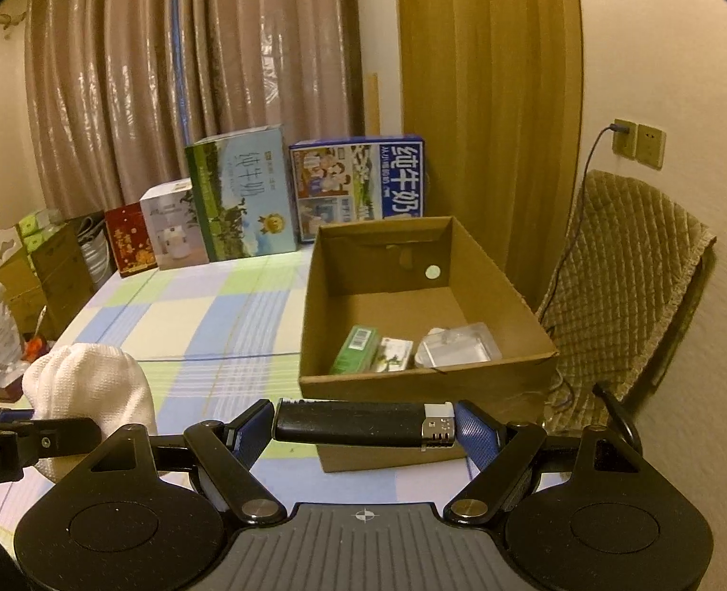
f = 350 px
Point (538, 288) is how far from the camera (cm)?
103.9
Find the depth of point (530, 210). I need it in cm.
90.1
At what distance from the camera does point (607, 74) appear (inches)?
23.8
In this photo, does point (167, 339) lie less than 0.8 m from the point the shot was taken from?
Yes.
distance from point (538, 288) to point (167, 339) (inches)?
40.3
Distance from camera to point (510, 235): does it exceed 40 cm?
Yes.
